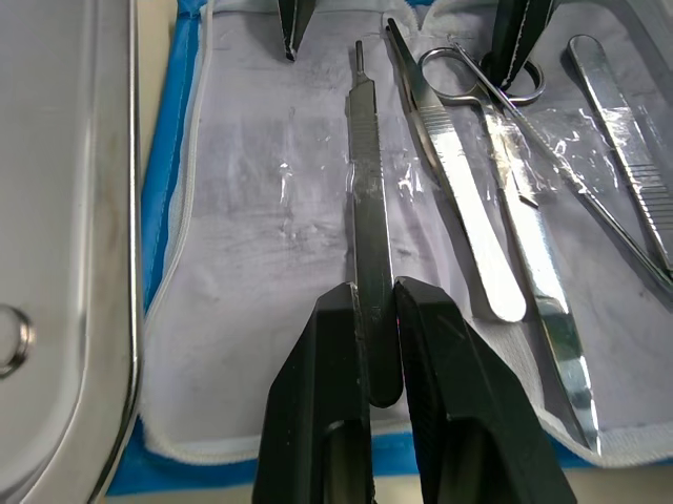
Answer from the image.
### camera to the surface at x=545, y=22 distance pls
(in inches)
5 inches.

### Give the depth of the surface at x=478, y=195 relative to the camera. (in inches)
5 inches.

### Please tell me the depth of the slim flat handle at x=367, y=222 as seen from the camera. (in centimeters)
11 centimeters.

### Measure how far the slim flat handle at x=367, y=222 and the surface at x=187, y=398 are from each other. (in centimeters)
6 centimeters.

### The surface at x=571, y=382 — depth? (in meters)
0.09 meters.

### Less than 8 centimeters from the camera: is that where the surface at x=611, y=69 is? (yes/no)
No.

